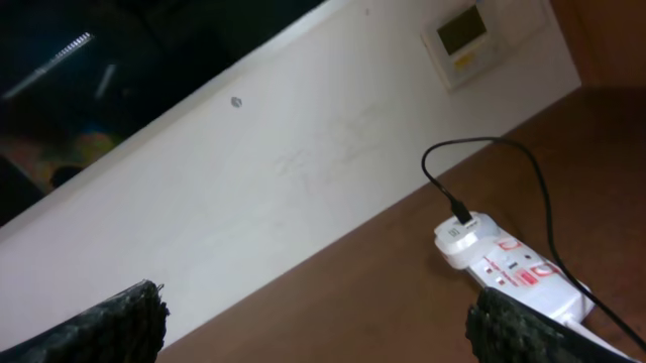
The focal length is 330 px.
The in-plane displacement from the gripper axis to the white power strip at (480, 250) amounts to 18.3 cm to the right and 15.8 cm down.
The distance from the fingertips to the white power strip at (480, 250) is 33.9 cm.
